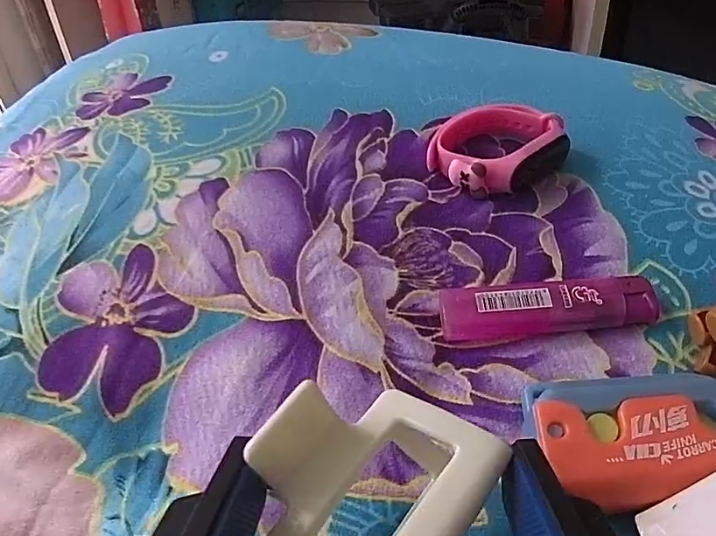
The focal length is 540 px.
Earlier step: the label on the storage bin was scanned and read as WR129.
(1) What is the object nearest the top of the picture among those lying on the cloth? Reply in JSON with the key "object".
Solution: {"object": "pink wristband with a dark face"}
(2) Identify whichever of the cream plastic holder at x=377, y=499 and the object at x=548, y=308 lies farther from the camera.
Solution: The object at x=548, y=308.
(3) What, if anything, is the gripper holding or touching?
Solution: The gripper has a cream-colored plastic piece with a rectangular opening between its jaws.
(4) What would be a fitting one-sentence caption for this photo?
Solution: A gripper reaches over a blue floral cloth scattered with small colorful items.
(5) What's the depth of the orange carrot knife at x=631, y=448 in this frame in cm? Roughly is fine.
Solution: 13 cm.
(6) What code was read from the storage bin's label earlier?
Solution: The storage bin's label was read as WR129.
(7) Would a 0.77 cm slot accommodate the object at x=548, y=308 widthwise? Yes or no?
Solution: No.
